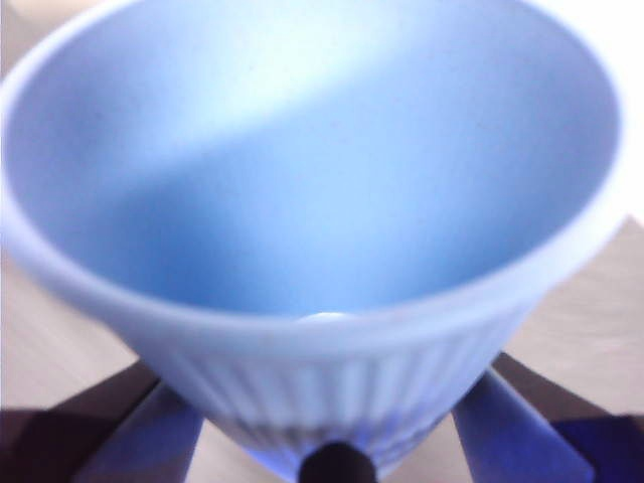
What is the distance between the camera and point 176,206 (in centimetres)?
10.9

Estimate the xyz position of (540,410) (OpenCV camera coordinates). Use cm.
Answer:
(3.4, 2.8, 7.4)

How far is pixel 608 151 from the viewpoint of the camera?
6.4 cm

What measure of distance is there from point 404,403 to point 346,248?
0.241ft

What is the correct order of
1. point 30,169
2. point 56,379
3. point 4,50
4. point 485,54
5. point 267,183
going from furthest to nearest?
point 4,50
point 56,379
point 267,183
point 485,54
point 30,169

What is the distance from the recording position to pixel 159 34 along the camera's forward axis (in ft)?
0.297

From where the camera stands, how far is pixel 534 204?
0.086 meters

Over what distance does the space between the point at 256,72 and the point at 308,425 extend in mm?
77

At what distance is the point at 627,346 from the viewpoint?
0.387 metres

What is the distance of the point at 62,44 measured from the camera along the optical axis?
0.079 m

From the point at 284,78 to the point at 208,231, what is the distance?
4.4 centimetres

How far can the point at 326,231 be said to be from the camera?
142mm

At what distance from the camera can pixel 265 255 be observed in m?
0.141

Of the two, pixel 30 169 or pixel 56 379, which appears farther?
pixel 56 379

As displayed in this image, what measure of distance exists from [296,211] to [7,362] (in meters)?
0.247

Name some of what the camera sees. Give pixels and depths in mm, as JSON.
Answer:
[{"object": "blue ribbed cup", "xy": [302, 200], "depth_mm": 133}]

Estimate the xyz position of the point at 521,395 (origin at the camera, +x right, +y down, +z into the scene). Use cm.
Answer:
(3.3, 2.7, 8.0)

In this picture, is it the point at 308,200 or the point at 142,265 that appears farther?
the point at 308,200
